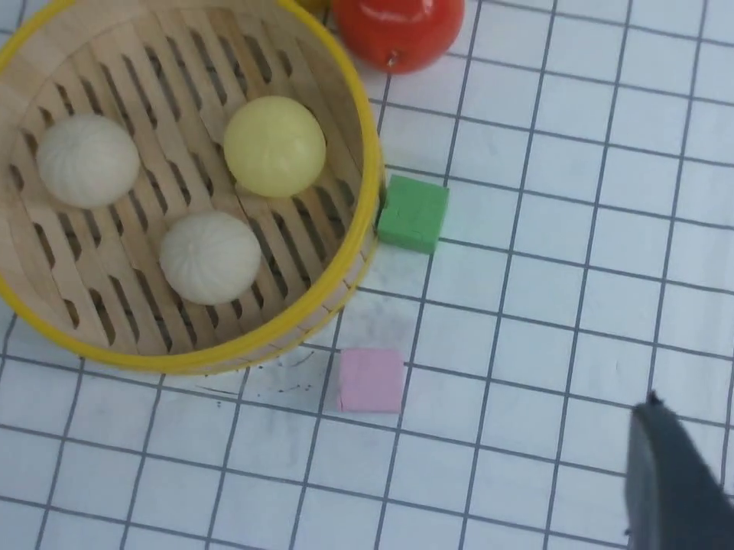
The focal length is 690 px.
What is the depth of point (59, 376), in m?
0.422
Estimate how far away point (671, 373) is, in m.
0.421
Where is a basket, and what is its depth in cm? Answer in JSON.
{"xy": [159, 63], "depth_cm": 42.6}
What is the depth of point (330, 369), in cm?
42.3
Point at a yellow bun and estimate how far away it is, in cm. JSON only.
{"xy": [274, 143], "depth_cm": 38.1}
